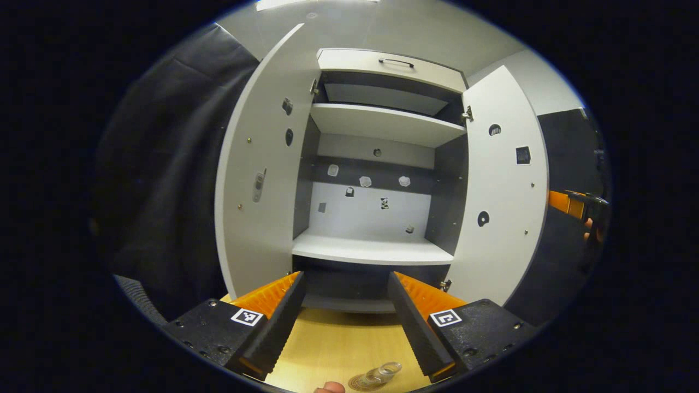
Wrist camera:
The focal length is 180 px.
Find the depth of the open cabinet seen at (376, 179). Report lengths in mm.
Approximately 655 mm.
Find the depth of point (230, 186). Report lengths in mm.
Approximately 164 mm.
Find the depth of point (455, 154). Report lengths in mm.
Approximately 477 mm.
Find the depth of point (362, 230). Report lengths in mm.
Approximately 673 mm.
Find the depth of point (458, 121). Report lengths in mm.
Approximately 429 mm.
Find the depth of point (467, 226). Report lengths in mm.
Approximately 370 mm.
